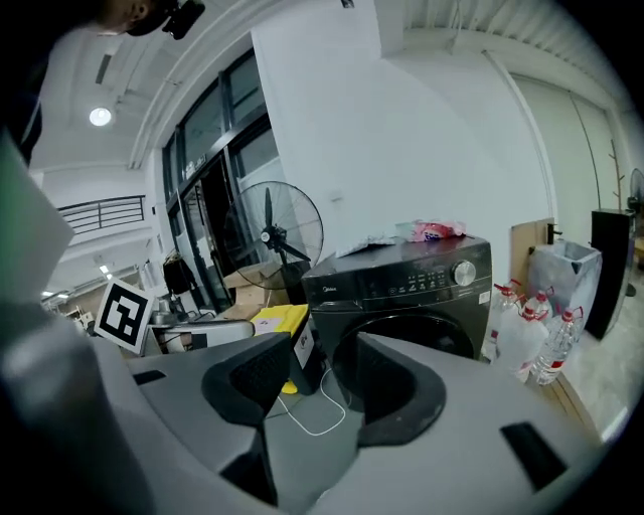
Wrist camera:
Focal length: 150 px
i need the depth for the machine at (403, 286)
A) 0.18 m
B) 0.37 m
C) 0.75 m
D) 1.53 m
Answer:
B) 0.37 m
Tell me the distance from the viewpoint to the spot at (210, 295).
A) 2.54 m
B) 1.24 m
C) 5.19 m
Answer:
A) 2.54 m
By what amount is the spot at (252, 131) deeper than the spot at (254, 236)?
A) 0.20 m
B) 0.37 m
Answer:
B) 0.37 m
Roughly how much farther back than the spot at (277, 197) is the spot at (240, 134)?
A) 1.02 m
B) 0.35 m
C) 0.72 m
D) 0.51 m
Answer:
D) 0.51 m
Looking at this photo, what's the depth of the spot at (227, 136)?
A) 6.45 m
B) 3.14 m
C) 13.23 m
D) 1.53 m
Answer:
D) 1.53 m
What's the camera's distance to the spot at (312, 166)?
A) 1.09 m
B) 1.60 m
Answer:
A) 1.09 m
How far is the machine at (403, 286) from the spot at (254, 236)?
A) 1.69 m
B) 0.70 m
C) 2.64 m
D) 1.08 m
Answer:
D) 1.08 m
